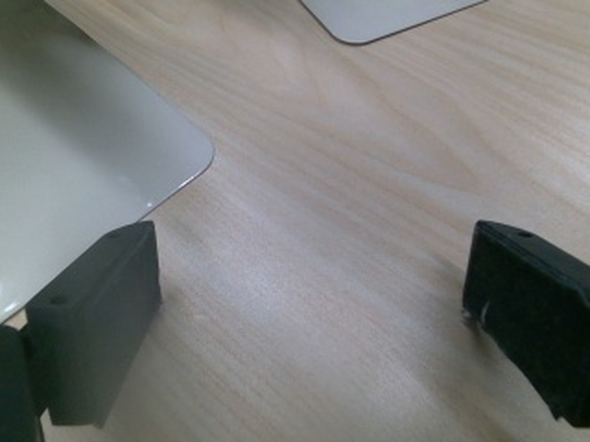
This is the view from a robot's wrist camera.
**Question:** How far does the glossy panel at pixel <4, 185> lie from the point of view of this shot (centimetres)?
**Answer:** I'd say 11.6 centimetres.

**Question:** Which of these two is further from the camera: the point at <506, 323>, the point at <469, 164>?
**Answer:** The point at <469, 164> is further away.

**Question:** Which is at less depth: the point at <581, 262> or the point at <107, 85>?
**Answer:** Pretty sure it's the point at <581, 262>.

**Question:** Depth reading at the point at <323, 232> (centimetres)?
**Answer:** Approximately 11.3 centimetres.

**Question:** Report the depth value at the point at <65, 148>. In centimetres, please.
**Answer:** Roughly 12.3 centimetres from the viewpoint.

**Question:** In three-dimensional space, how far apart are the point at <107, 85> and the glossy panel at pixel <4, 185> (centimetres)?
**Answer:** approx 4.8 centimetres

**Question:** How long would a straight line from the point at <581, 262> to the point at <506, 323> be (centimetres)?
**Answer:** Around 1.7 centimetres, point to point.

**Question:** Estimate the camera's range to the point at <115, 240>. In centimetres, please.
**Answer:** 7.7 centimetres or so.

